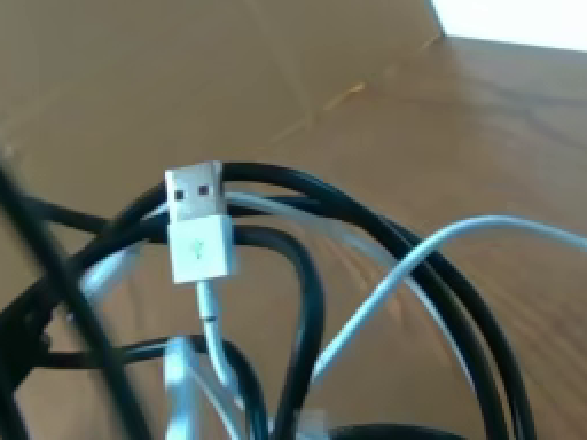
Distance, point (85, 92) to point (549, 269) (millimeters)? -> 637 mm
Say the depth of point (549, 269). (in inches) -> 21.3 in
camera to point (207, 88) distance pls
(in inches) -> 39.1 in
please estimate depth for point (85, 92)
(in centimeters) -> 94.8 cm
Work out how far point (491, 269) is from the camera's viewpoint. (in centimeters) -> 57.2 cm
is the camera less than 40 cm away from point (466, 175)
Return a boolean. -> False
